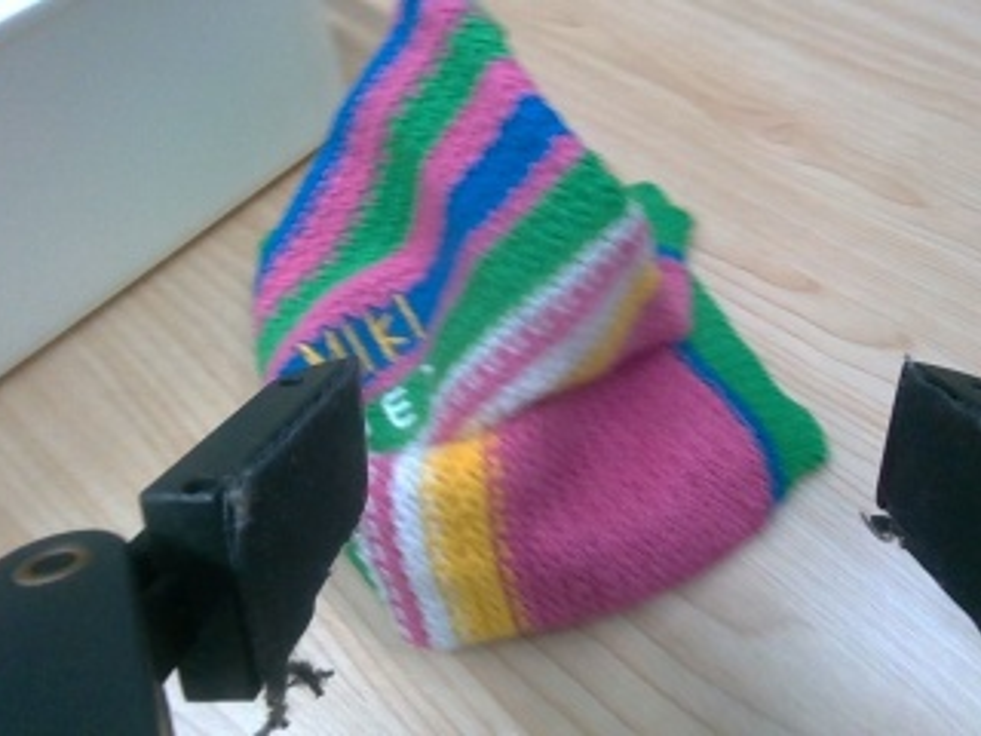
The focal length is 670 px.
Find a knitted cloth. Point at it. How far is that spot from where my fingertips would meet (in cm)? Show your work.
Where the fingertips would meet: pixel (609, 418), depth ≈ 11.2 cm
Knitted cloth: pixel (593, 443), depth ≈ 17.5 cm
Forward = object depth - fingertip depth = 17.5 - 11.2 = 6.3 cm
Right of the fingertips ≈ 0.1 cm
Down from the fingertips ≈ 1.1 cm
Distance = √(forward² + right² + down²) = √(6.3² + 0.1² + 1.1²) = 6.4 cm
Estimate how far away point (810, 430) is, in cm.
19.1
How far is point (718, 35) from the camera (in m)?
0.292
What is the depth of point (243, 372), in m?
0.211
